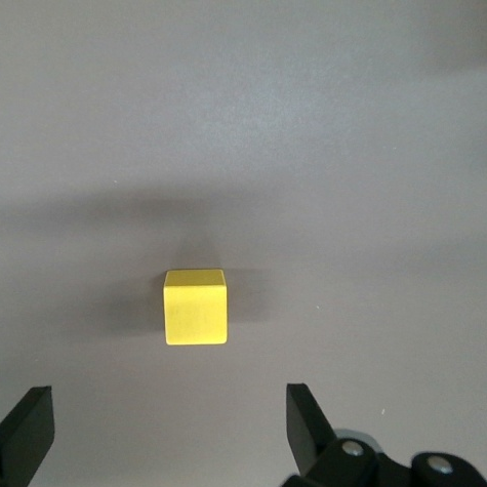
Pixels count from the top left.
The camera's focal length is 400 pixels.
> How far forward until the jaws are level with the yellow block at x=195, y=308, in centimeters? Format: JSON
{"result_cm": 14.2}
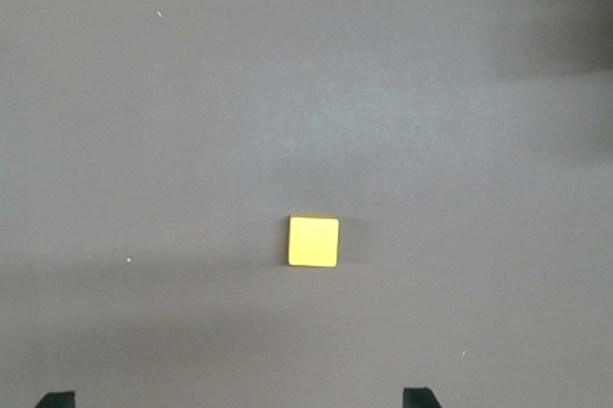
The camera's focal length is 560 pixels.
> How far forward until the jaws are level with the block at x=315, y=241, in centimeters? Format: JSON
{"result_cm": 40.6}
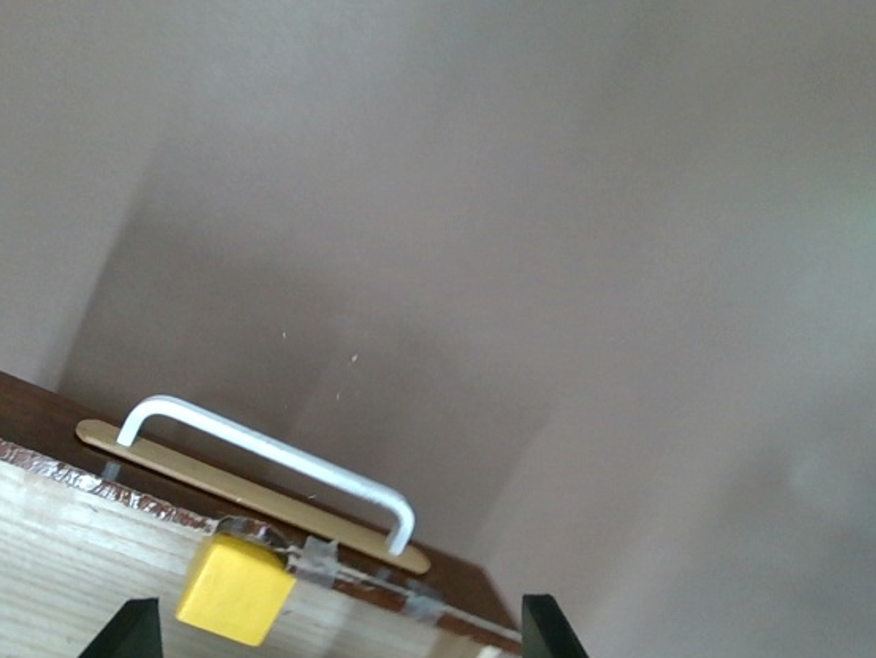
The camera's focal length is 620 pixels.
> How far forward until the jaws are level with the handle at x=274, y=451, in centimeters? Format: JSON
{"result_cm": 16.1}
